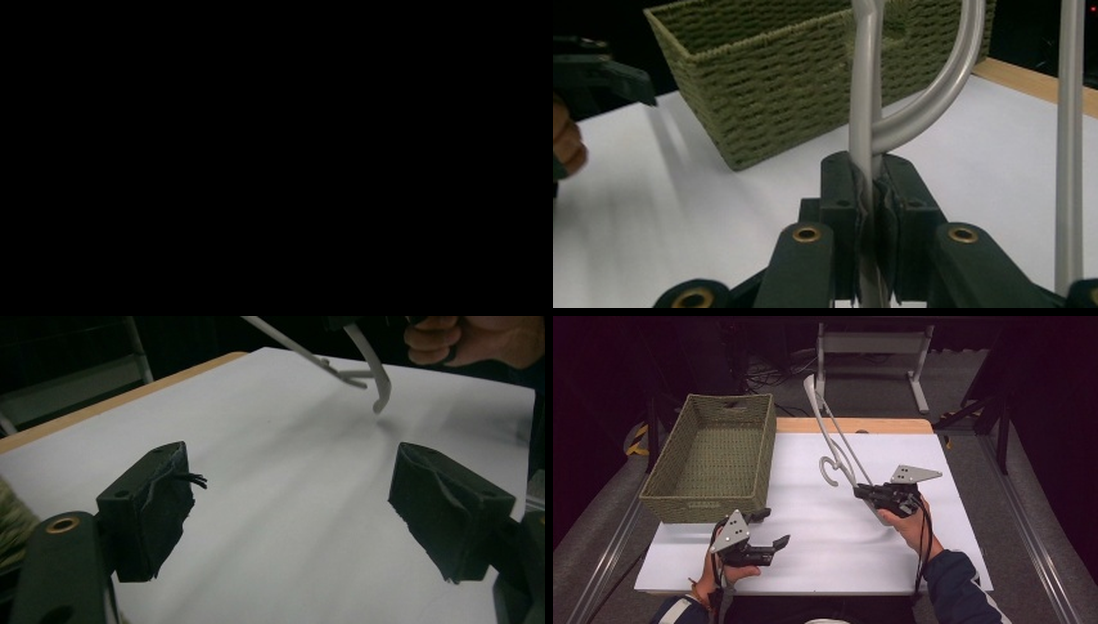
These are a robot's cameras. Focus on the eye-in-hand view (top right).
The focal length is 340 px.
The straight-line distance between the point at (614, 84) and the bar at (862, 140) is 0.232 m.
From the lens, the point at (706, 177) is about 0.349 m away.
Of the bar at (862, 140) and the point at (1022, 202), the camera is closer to the bar at (862, 140).
